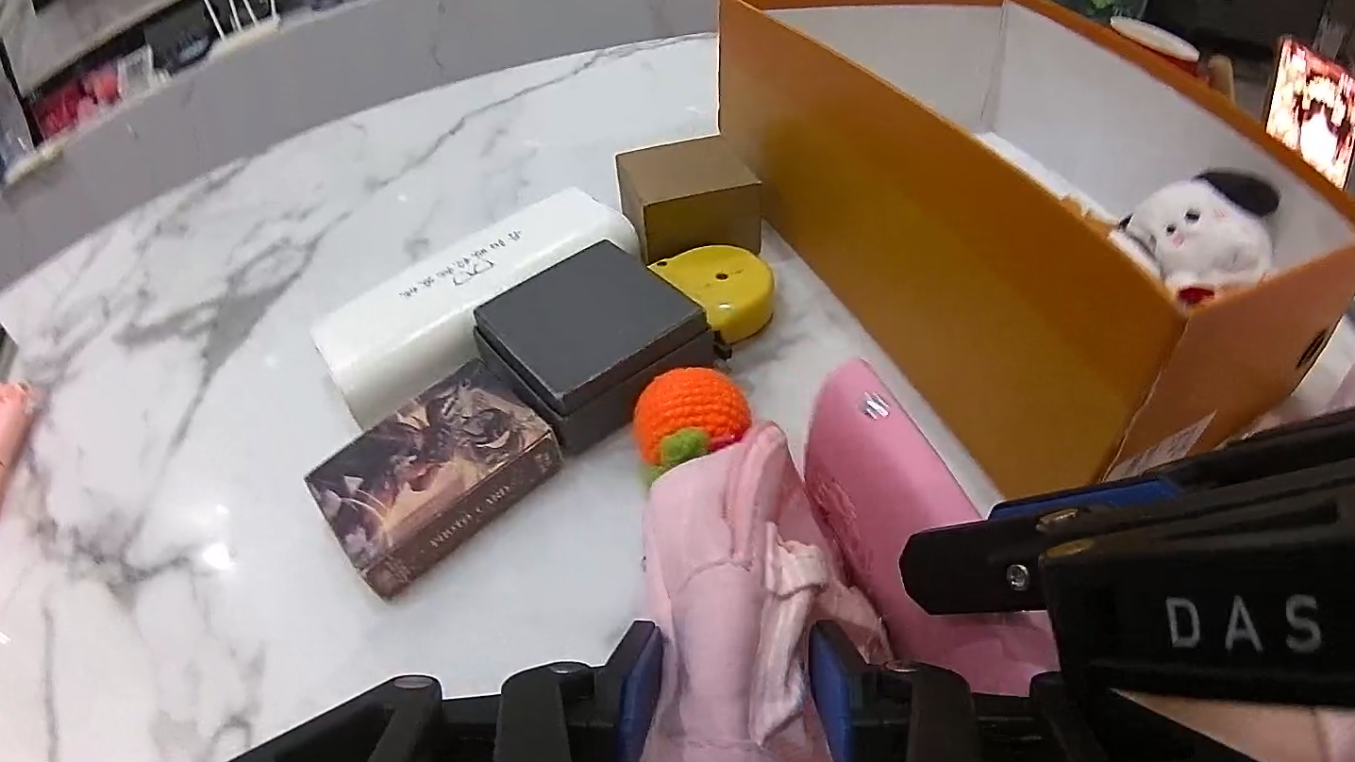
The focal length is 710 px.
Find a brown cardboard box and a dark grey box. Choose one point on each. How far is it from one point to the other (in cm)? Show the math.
Brown cardboard box: at (692, 194), depth ≈ 31.0 cm
Dark grey box: at (593, 340), depth ≈ 25.9 cm
Offset across the image ≈ 8.5 cm
Depth offset = 31.0 − 25.9 = 5.1 cm
Straight-line distance = √(offset across the image² + depth offset²) = √(8.5² + 5.1²) = 9.9 cm
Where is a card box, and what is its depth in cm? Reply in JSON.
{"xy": [432, 472], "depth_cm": 23.2}
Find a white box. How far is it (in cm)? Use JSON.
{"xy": [460, 293], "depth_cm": 27.7}
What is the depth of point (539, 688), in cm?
9.6
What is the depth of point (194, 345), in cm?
30.5
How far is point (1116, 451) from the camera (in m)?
0.206
